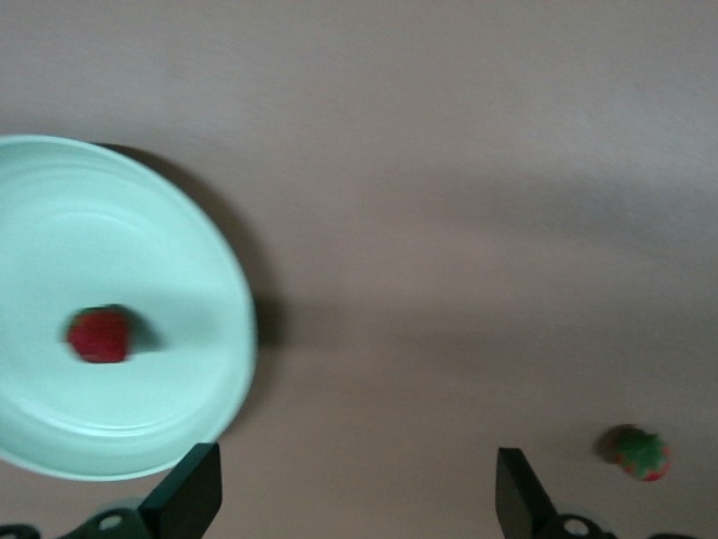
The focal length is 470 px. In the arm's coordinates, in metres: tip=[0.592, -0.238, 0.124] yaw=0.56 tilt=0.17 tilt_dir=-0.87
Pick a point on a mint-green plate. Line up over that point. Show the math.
Mint-green plate: at (179, 242)
Where the gripper would land: (366, 344)
Offset right in the picture: about -0.102 m
Offset up in the picture: about 0.066 m
Picture right, in the arm's axes = (cos(yaw), sin(yaw)) = (cos(0.56), sin(0.56)) = (0.847, 0.531)
Picture up, in the arm's axes = (-sin(yaw), cos(yaw)) = (-0.531, 0.847)
Move = offset right * picture right + offset up * picture up = -0.102 * (0.847, 0.531) + 0.066 * (-0.531, 0.847) = (-0.121, 0.002) m
Target = tip + move = (0.592, -0.238) + (-0.121, 0.002) = (0.471, -0.236) m
Length of the move = sqrt((-0.121)^2 + 0.002^2) = 0.121 m
Lined up to begin with (within 0.02 m)? 0.121 >= 0.02, so no
